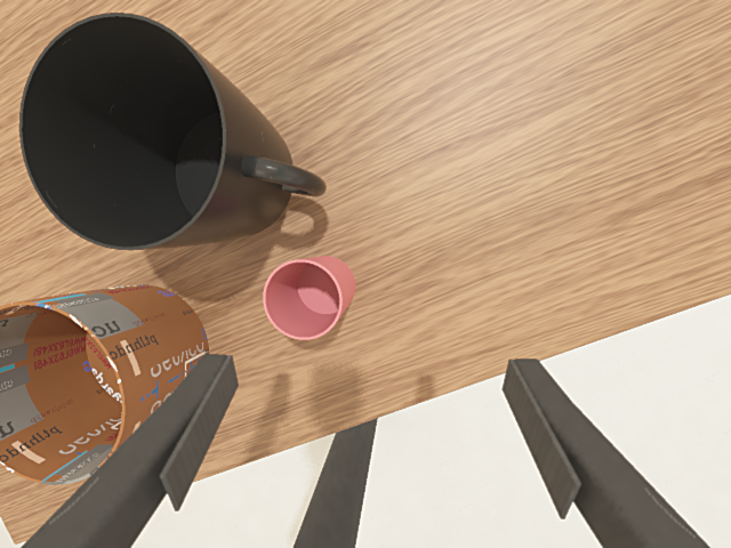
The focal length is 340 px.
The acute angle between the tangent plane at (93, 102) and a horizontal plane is 88 deg.
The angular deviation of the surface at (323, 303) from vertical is 90 deg.
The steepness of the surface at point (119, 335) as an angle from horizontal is 90 deg.
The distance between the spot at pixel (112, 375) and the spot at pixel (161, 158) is 0.170 m.
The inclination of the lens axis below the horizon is 80 deg.
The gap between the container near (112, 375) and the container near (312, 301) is 0.076 m.
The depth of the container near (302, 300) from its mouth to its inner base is 0.051 m.
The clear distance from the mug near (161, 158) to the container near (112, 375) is 0.049 m.
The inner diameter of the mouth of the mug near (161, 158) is 0.094 m.
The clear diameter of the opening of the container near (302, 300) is 0.042 m.
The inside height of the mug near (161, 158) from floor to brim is 0.094 m.
